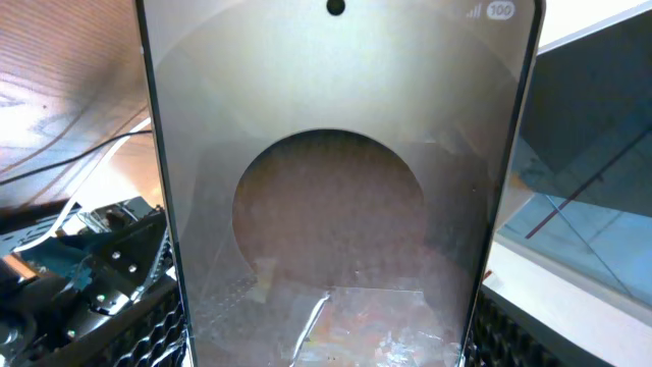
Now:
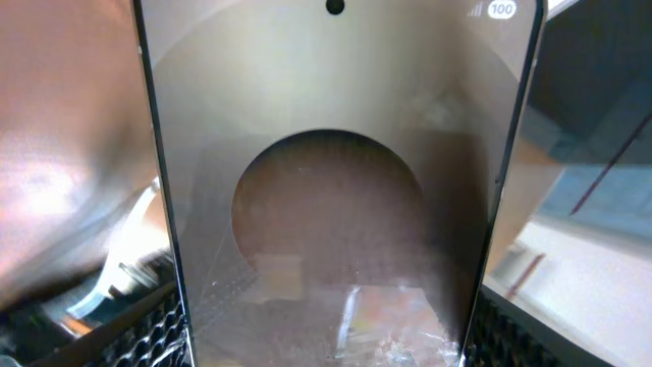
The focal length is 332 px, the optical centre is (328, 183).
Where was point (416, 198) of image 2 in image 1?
moved
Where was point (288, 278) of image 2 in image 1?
moved
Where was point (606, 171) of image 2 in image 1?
[564, 205]
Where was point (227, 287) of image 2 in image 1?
moved
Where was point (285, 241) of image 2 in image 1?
moved
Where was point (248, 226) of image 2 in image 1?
moved
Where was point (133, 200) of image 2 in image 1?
[107, 147]
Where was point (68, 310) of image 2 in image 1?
[14, 250]
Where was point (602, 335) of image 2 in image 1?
hidden
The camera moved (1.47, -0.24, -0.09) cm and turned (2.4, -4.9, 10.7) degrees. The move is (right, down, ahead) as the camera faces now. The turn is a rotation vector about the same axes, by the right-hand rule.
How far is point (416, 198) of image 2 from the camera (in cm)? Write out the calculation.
Same point in image 1: it moved, so can't triangulate
Depth by eye ≈ 8.0 cm
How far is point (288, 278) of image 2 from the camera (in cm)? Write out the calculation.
Same point in image 1: it moved, so can't triangulate
Depth by eye ≈ 8.8 cm
